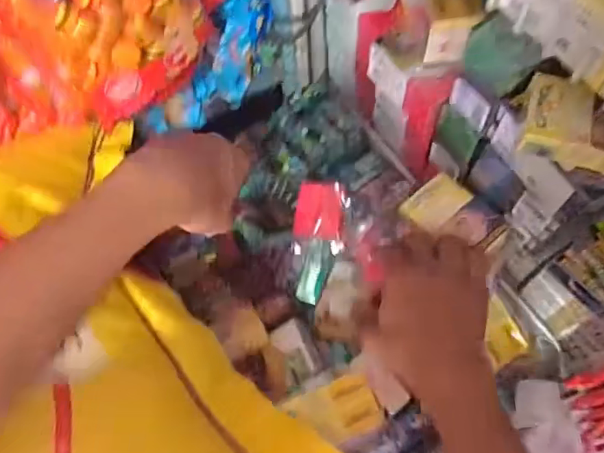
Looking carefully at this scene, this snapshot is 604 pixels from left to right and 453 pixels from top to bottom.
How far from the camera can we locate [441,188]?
1.663 ft

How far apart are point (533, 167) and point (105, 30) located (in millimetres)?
346

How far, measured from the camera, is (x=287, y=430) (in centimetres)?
40.8

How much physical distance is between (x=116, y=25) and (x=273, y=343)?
0.31 metres

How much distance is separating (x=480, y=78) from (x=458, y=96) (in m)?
0.04

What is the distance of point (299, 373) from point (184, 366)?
128 mm

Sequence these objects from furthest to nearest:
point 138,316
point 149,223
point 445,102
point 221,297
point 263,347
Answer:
point 221,297
point 263,347
point 445,102
point 138,316
point 149,223

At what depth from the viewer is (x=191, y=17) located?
45.0 centimetres

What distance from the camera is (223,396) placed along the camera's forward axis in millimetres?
418

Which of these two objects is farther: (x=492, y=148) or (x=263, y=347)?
(x=263, y=347)

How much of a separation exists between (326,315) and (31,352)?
29.3 centimetres

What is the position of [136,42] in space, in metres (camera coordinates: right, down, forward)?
(-0.133, -0.148, 0.428)

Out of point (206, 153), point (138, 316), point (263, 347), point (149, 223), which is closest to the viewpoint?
point (149, 223)

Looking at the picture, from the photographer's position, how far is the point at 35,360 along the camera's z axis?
0.32 m

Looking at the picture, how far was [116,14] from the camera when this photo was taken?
409mm

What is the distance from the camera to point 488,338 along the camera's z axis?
0.52m

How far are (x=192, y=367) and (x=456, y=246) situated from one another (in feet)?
0.75

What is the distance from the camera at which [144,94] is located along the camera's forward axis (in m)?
0.46

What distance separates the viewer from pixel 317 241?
0.52 metres

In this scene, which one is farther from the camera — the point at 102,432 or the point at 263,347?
the point at 263,347

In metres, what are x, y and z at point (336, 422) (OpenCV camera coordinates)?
(0.028, 0.161, 0.443)

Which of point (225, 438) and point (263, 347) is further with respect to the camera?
point (263, 347)

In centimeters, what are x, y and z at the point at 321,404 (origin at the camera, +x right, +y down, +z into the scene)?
(1.7, 14.8, 44.8)
